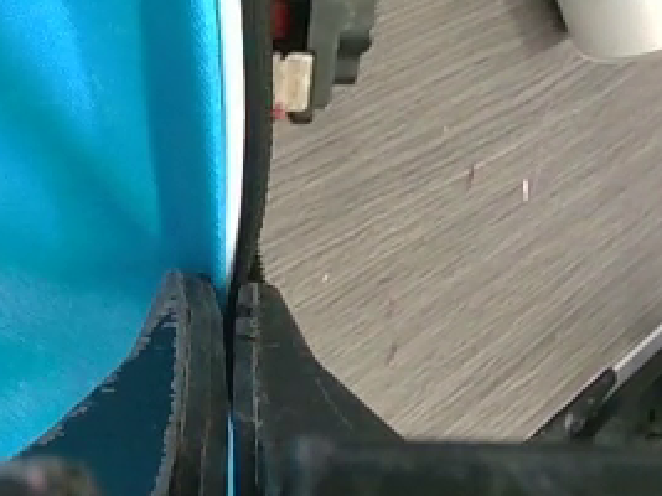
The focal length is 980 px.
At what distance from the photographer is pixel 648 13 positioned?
35.3 centimetres

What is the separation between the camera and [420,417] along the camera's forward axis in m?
0.354

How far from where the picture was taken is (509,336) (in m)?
0.389

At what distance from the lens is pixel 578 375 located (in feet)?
1.398

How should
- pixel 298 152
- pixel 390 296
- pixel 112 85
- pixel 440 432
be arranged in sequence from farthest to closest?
pixel 440 432 → pixel 390 296 → pixel 298 152 → pixel 112 85

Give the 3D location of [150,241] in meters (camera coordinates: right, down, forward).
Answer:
(-0.028, -0.001, 0.149)

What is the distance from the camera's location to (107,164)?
0.476 feet

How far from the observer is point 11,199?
5.95 inches

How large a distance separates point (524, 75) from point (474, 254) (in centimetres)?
7.4

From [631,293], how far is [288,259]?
0.683 ft

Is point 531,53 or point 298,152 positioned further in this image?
point 531,53

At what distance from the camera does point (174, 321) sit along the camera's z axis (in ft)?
0.400

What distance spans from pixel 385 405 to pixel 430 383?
0.024m

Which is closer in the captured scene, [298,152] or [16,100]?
[16,100]

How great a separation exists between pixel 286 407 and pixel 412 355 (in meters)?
0.258

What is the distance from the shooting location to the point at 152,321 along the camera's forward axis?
124mm

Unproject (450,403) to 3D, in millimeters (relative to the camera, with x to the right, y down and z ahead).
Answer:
(43, 56, 366)

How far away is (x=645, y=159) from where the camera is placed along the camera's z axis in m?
0.452

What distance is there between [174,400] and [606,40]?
313 millimetres

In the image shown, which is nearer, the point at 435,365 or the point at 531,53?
the point at 435,365

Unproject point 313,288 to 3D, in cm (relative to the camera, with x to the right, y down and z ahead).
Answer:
(-0.6, 1.3, 31.2)

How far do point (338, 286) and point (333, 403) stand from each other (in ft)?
0.735

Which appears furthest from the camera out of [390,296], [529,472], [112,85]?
[390,296]
